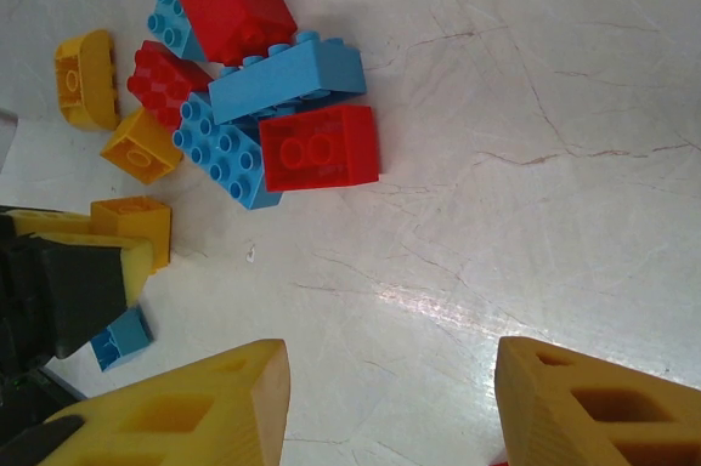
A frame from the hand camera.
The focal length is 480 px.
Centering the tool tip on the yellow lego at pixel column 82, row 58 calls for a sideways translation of 186mm left.
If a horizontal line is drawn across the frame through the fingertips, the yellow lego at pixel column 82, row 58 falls above it.
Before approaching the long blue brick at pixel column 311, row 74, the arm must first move 29mm left and 30mm up.
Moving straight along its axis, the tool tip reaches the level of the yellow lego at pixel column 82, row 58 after 224mm.
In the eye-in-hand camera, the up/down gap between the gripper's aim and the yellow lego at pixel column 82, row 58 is 14mm up.
